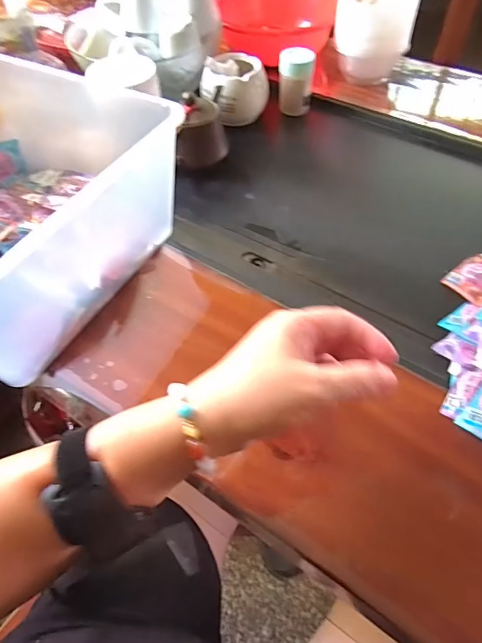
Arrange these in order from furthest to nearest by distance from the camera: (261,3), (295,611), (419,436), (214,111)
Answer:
(295,611) > (261,3) > (214,111) > (419,436)

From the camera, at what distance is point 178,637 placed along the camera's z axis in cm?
35.1

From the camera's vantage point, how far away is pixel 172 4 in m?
0.622

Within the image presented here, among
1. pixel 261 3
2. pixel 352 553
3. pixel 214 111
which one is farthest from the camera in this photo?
pixel 261 3

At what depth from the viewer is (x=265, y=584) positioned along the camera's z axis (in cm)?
91.3

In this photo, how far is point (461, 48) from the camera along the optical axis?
1.080 m

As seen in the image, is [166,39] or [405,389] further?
[166,39]

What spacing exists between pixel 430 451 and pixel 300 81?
1.834 ft

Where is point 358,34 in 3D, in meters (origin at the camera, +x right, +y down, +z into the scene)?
(0.184, -0.450, 0.675)

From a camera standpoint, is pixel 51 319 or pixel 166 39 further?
pixel 166 39

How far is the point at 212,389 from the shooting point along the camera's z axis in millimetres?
248

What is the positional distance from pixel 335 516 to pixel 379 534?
3.3 centimetres

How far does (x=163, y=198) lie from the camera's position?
46.1 centimetres

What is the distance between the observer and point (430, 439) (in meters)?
0.357

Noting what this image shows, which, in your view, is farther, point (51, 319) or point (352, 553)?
point (51, 319)

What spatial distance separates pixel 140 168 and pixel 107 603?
1.421 ft

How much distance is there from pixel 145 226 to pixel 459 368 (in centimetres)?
33.8

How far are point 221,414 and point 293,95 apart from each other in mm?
595

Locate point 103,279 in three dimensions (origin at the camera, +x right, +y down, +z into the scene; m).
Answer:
(-0.136, -0.041, 0.426)

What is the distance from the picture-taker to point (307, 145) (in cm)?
73.4

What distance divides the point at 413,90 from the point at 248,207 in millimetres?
386

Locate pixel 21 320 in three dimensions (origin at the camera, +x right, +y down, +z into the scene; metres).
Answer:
(-0.197, -0.001, 0.385)

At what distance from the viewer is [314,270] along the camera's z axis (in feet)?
1.613
